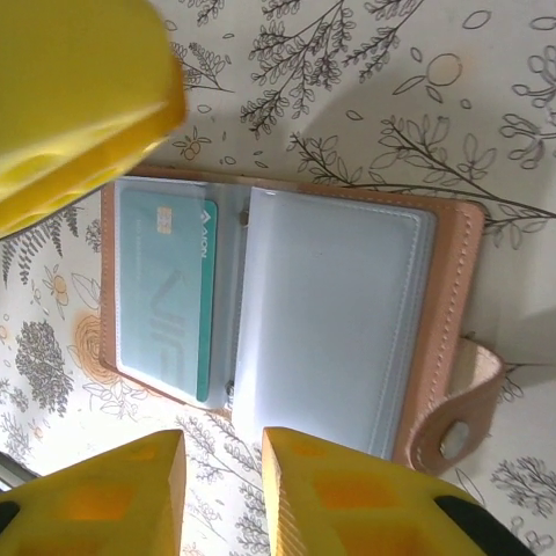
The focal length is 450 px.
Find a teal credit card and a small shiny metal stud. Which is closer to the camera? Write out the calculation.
Teal credit card: pixel (165, 231), depth: about 18.8 cm
Small shiny metal stud: pixel (455, 437), depth: about 13.0 cm
Depths: 13.0 < 18.8
Answer: small shiny metal stud
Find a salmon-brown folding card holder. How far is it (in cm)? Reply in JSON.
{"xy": [299, 306], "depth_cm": 15.9}
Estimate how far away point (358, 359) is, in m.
0.152
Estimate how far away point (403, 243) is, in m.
0.142
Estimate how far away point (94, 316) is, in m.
0.245
